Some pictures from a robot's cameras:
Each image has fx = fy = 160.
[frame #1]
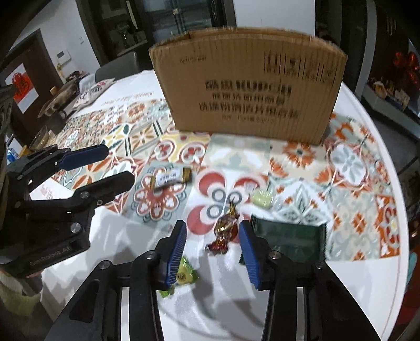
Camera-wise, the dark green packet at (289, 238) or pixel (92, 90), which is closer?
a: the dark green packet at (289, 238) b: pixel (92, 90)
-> a
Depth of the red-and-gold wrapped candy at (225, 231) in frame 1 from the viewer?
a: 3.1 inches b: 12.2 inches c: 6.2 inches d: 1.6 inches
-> c
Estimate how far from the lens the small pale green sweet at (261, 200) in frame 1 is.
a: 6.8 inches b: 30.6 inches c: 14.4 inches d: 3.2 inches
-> a
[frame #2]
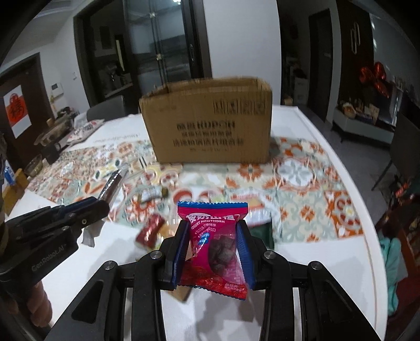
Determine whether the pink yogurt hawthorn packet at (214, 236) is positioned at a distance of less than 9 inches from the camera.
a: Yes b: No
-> a
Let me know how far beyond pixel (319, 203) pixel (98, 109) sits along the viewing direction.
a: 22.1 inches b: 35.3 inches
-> a
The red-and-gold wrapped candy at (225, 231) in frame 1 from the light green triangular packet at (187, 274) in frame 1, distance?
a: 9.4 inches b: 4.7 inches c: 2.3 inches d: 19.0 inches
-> c
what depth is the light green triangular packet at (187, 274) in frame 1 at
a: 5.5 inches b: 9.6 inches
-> a
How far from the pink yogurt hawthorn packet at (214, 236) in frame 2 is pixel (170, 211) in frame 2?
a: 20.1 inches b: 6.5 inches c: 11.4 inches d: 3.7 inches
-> b
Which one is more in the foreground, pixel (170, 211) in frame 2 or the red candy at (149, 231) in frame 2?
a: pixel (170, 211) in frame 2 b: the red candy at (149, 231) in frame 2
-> b
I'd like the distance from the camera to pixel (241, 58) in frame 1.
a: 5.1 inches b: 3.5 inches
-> a
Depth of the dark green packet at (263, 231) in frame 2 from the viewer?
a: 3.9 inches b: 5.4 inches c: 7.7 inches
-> c
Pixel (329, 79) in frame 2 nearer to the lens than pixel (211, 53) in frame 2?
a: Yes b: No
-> b
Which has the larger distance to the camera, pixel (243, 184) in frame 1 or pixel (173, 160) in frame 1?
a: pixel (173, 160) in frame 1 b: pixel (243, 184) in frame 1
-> a
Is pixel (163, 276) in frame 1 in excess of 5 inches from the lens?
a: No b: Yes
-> a
